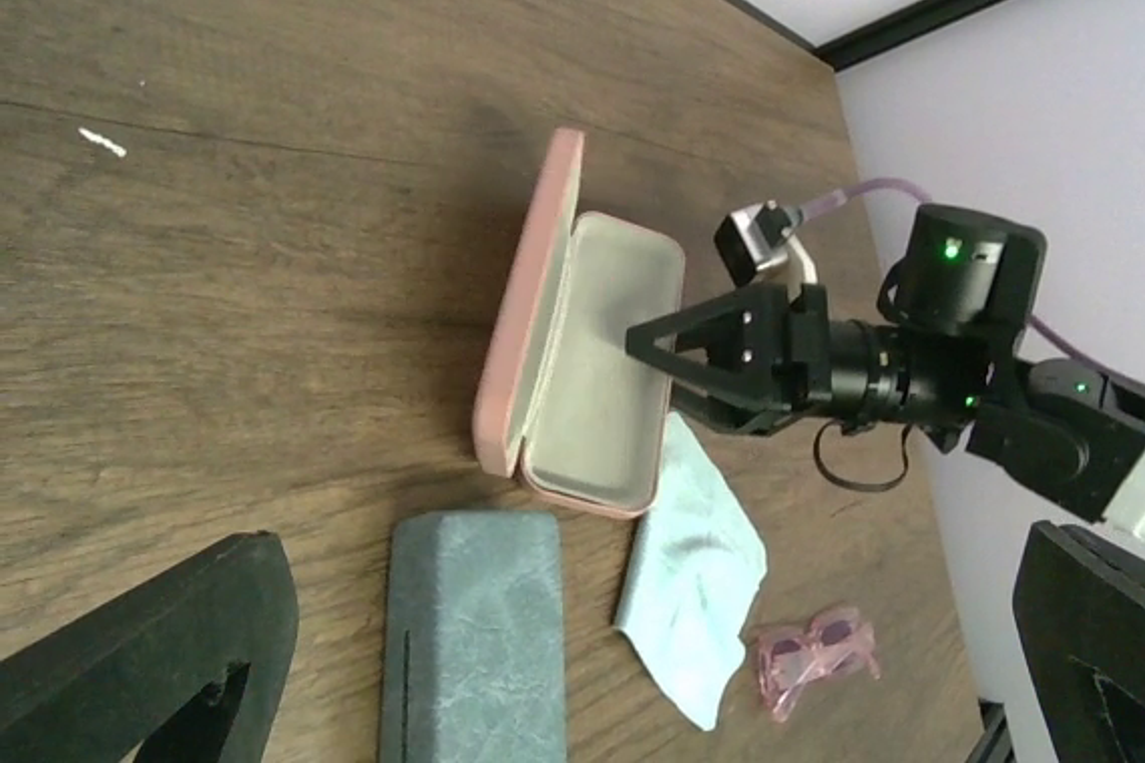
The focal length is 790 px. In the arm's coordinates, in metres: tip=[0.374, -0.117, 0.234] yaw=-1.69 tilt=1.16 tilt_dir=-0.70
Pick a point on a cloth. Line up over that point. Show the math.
Cloth: at (698, 561)
Where the gripper would land: (39, 625)
Error right in the picture: about 0.323 m
Error up in the picture: about 0.043 m
Picture right, in the arm's axes = (cos(yaw), sin(yaw)) = (cos(-1.69), sin(-1.69)) = (-0.119, -0.993)
Picture up, in the arm's axes = (-sin(yaw), cos(yaw)) = (0.993, -0.119)
Move = error right * picture right + error up * picture up = 0.323 * (-0.119, -0.993) + 0.043 * (0.993, -0.119) = (0.004, -0.326) m
New position = tip + move = (0.374, -0.117) + (0.004, -0.326) = (0.378, -0.443) m
Length of the move = sqrt(0.004^2 + (-0.326)^2) = 0.326 m
Lined up before moving (within 0.02 m)? 0.326 >= 0.02, so no
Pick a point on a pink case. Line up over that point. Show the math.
Pink case: at (569, 410)
Where the gripper would land: (39, 625)
Error right in the picture: about 0.200 m
Error up in the picture: about 0.106 m
Picture right, in the arm's axes = (cos(yaw), sin(yaw)) = (cos(-1.69), sin(-1.69)) = (-0.119, -0.993)
Picture up, in the arm's axes = (-sin(yaw), cos(yaw)) = (0.993, -0.119)
Move = error right * picture right + error up * picture up = 0.200 * (-0.119, -0.993) + 0.106 * (0.993, -0.119) = (0.081, -0.211) m
New position = tip + move = (0.374, -0.117) + (0.081, -0.211) = (0.455, -0.328) m
Length of the move = sqrt(0.081^2 + (-0.211)^2) = 0.226 m
Lined up before moving (within 0.02 m)? 0.226 >= 0.02, so no
